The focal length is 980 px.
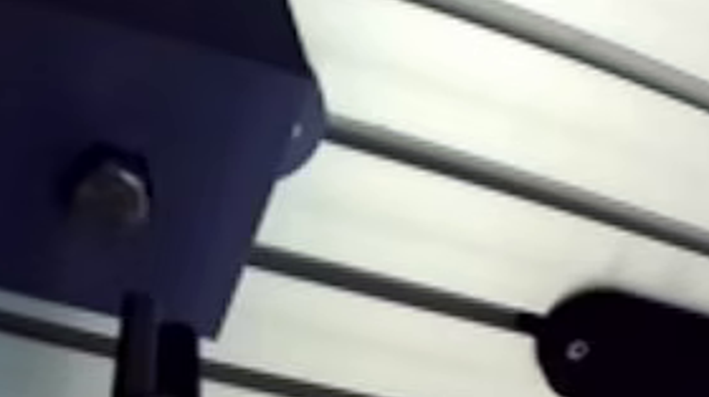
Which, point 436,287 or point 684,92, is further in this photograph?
point 436,287

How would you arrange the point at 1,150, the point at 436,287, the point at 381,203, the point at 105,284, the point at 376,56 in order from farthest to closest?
1. the point at 436,287
2. the point at 381,203
3. the point at 376,56
4. the point at 105,284
5. the point at 1,150

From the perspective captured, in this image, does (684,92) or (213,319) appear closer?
(213,319)

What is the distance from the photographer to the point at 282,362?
13.37 inches

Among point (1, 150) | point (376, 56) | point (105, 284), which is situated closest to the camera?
point (1, 150)

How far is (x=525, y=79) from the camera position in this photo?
0.985ft

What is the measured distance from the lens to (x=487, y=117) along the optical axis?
30.4 cm

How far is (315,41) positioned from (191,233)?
0.271 ft

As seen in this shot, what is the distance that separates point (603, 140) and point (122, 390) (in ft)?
0.720

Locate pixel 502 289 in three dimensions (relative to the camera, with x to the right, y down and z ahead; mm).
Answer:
(52, 31, 338)

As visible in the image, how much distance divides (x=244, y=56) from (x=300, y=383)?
0.172 meters

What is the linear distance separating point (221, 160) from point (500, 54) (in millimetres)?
112

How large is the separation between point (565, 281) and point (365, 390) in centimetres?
8.3

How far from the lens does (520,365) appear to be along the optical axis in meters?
0.356

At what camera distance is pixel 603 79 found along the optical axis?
304 millimetres

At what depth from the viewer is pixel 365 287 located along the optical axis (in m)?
0.334

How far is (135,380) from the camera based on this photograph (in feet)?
0.451

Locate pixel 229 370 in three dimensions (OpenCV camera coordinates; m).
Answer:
(-0.045, 0.062, 0.345)

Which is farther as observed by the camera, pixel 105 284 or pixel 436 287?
pixel 436 287

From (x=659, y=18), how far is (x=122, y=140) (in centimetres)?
17.7

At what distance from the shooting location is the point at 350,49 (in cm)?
28.8

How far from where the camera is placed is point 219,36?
219mm

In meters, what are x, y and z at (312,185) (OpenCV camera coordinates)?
(-0.013, -0.004, 0.308)
